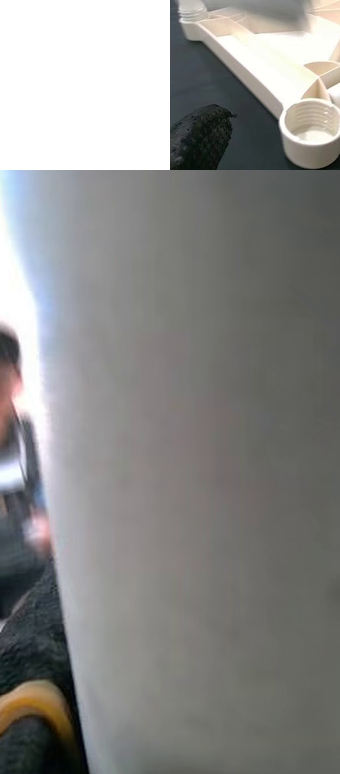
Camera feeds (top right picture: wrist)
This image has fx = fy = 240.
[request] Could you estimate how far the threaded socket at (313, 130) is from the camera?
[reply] Around 0.221 m.
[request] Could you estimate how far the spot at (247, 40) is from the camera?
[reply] Around 0.387 m.
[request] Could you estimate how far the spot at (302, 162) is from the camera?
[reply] Around 0.207 m.
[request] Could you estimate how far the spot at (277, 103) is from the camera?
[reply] Around 0.237 m.
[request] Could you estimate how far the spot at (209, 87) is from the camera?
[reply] Around 0.335 m.
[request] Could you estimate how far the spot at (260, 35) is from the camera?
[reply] Around 0.418 m.
